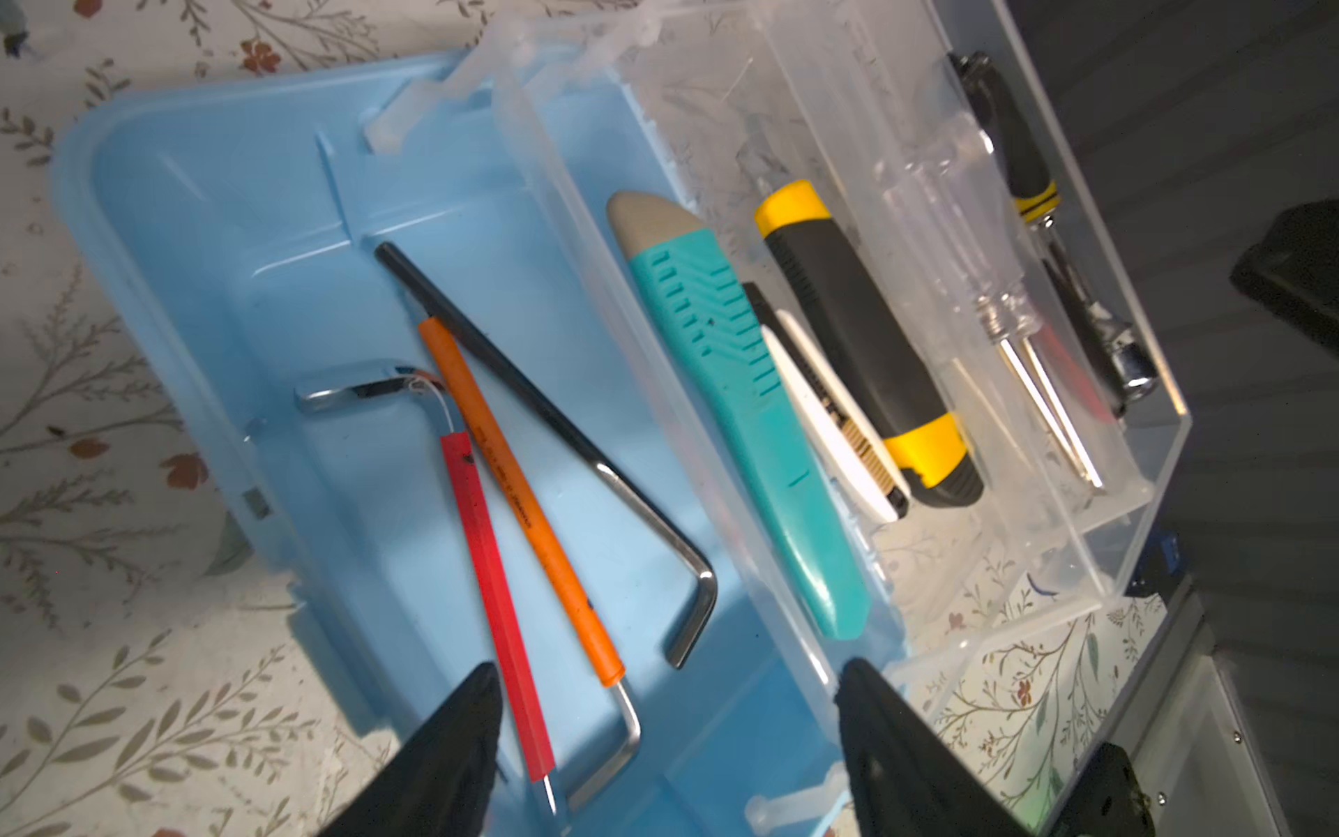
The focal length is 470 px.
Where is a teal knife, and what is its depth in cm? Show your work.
Pixel: (685, 280)
Opposite edges: (638, 192), (865, 619)
Apparent size = √((865 − 638)² + (619 − 192)²) = 484 px
Real size ≈ 15.7 cm
Depth = focal length × real size / apparent size = 470 × 15.7 / 484 = 15.2 cm
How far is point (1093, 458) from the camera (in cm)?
18.3
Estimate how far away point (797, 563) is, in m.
0.16
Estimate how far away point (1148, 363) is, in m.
0.20
